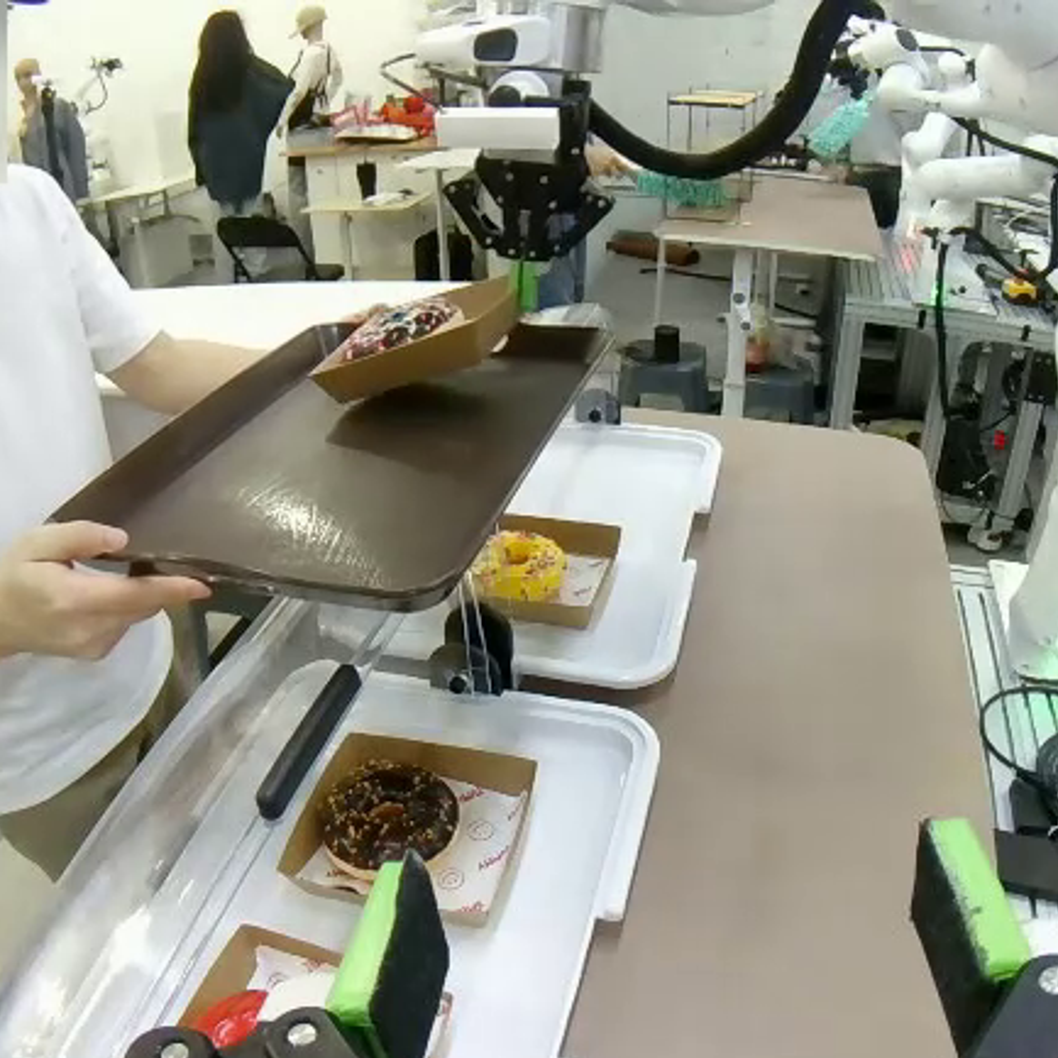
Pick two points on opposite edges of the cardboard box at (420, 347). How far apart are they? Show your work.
Real span ≈ 15.4 cm
Opposite edges: (330, 393), (516, 300)
Span in pixels = √((516 − 330)² + (393 − 300)²) = 208 px
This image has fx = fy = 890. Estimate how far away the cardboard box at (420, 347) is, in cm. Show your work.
Distance from the camera = focal length × real span / span in pixels = 890 × 15.4 / 208 = 65.9 cm
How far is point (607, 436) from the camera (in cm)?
103.4
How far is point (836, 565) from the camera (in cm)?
85.2
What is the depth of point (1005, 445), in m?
2.496
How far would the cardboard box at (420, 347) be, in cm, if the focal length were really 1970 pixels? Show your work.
Distance from the camera = focal length × real span / span in pixels = 1970 × 15.4 / 208 = 145.9 cm
